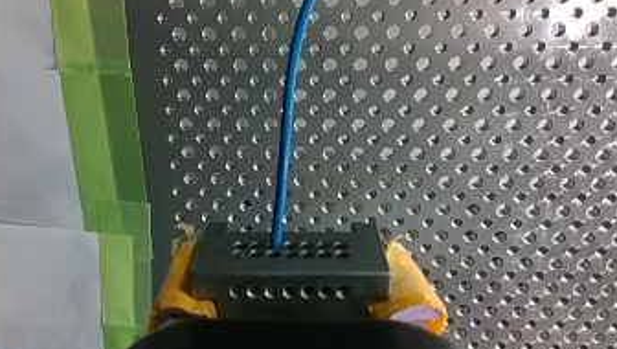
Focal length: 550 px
- I'm wondering how far the point at (133, 164) is from the point at (250, 10). Answer in cm.
- 13.7 centimetres.
- Is the point at (540, 226) nearer than 20 centimetres to the camera or not? (Y/N)
- N.
- Estimate the distance from the camera to the point at (133, 164). Answer in cm.
- 39.3 centimetres.
- depth from camera for the point at (456, 153)
Answer in cm.
- 38.2 centimetres.
- Give the depth of the point at (491, 239) relative to the camera. Answer in cm.
- 40.1 centimetres.
- How far does the point at (144, 237) lie from the point of view of this shot, in cm?
- 41.1 centimetres.
